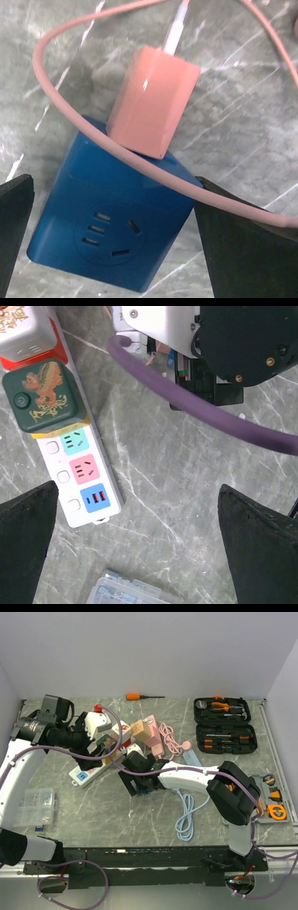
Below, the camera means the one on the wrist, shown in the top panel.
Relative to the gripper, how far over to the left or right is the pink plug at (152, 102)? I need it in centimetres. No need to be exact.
right by 2
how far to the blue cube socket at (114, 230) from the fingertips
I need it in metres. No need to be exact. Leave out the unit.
0.04
